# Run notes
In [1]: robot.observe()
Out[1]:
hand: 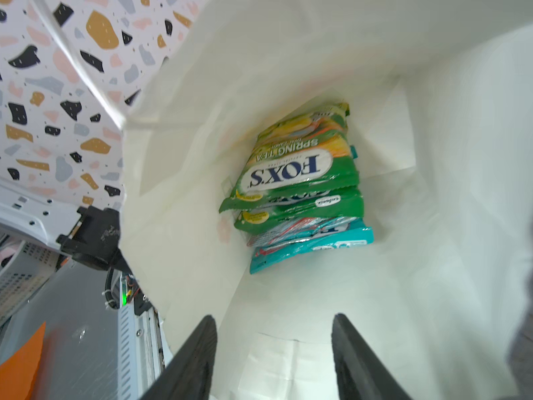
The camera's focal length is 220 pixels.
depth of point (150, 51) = 570 millimeters.
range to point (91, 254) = 356 millimeters.
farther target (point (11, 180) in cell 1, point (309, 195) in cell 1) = Point (11, 180) in cell 1.
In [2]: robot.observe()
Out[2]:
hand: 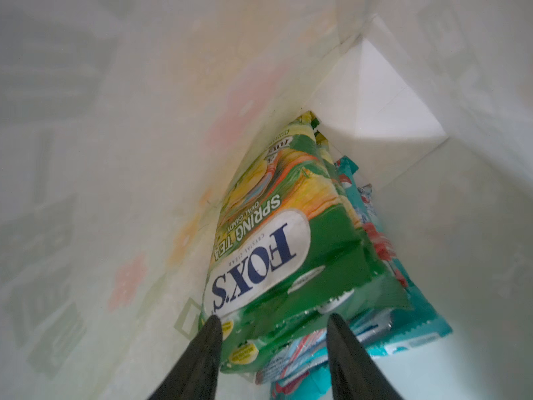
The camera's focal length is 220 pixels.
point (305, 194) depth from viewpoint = 151 millimeters.
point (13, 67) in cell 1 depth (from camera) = 482 millimeters.
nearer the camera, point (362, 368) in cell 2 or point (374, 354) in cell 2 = Point (362, 368) in cell 2.
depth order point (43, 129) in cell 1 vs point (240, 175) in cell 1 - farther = Point (43, 129) in cell 1.
